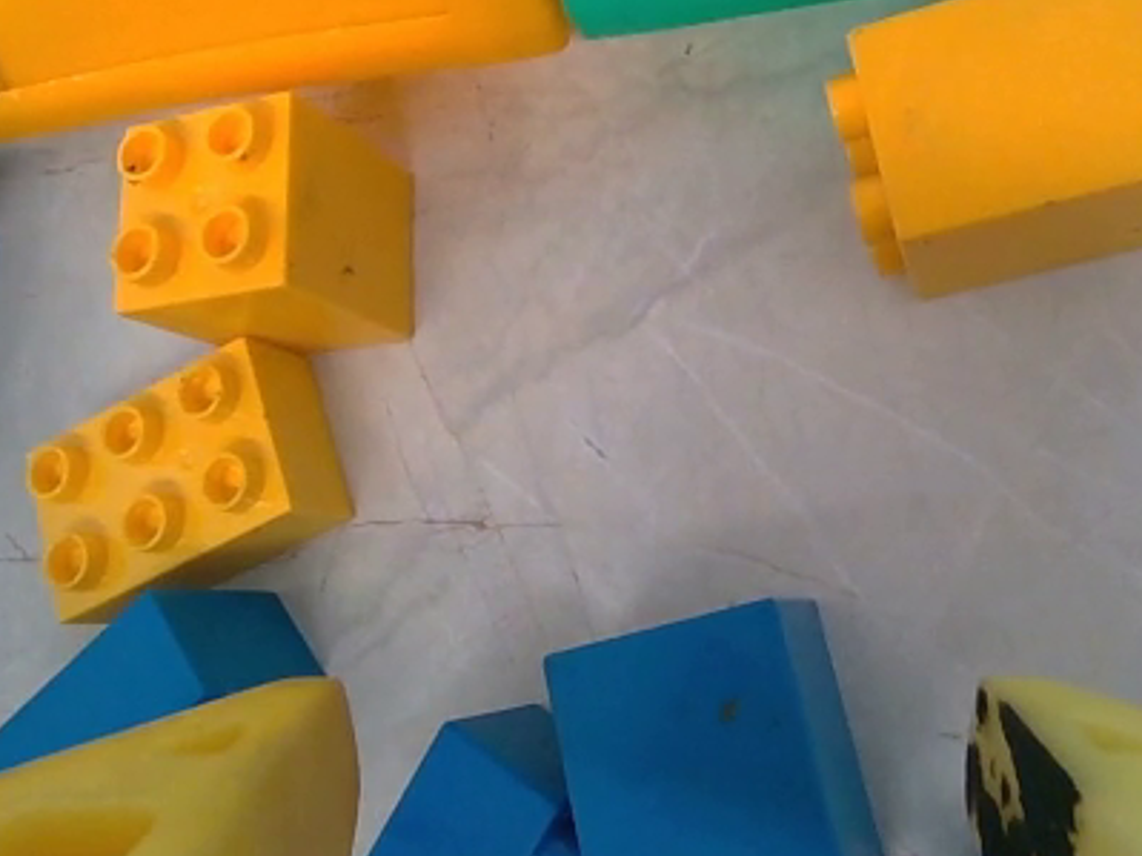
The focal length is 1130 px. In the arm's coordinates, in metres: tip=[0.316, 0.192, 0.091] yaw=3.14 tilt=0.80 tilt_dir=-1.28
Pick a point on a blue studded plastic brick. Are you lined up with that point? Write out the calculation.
Blue studded plastic brick: pixel (699, 782)
Where the gripper would land if lowered straight down: (771, 711)
Error right in the image ≈ -0.009 m
Error up in the image ≈ -0.008 m
Image right, in the arm's axes = (cos(yaw), sin(yaw)) = (cos(3.14), sin(3.14)) = (-1.000, 0.002)
Image up, in the arm's axes = (-sin(yaw), cos(yaw)) = (-0.002, -1.000)
Move = error right × image right + error up × image up = -0.009 × (-1.000, 0.002) + (-0.008) × (-0.002, -1.000) = (0.009, 0.008) m
New position = tip + move = (0.316, 0.192) + (0.009, 0.008) = (0.325, 0.200) m
Distance to move = √(0.009² + 0.008²) = 0.012 m
Lined up (within 0.02 m)? 0.012 < 0.02, so yes
